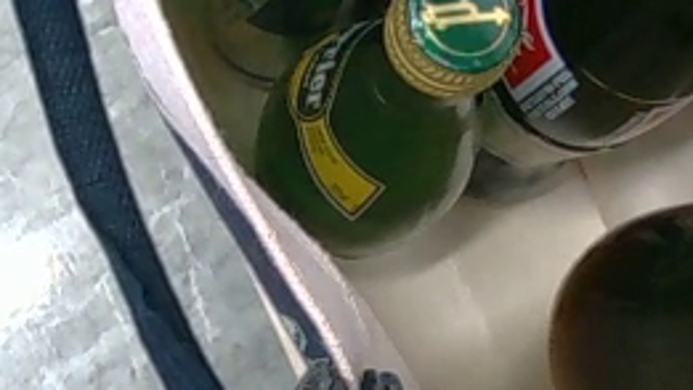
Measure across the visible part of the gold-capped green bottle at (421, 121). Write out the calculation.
Real span ≈ 5.2 cm
Endpoints: (336, 36), (469, 169)
Span in the image = √((469 − 336)² + (169 − 36)²) = 188 px
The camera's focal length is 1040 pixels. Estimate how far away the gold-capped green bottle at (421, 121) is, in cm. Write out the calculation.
Distance = focal length × real span / span in the image = 1040 × 5.2 / 188 = 28.8 cm
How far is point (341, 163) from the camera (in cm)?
27.9
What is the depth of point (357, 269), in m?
0.39
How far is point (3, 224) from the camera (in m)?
0.37
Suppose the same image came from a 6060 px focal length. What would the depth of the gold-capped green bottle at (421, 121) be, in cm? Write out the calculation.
Distance = focal length × real span / span in the image = 6060 × 5.2 / 188 = 167.6 cm
